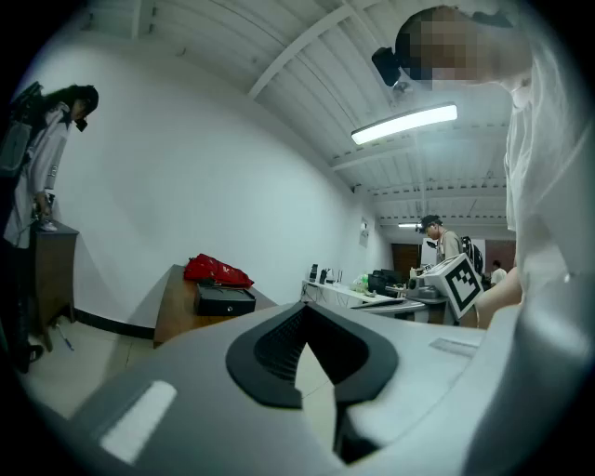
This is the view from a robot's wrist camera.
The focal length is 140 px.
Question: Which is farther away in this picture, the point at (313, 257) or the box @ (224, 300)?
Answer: point at (313, 257)

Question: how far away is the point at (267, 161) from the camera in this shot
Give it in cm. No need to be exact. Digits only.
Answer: 146

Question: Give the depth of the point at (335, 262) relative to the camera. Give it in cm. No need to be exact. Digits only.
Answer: 244

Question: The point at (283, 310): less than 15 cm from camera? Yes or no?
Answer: yes

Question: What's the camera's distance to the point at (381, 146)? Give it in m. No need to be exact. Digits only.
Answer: 1.68

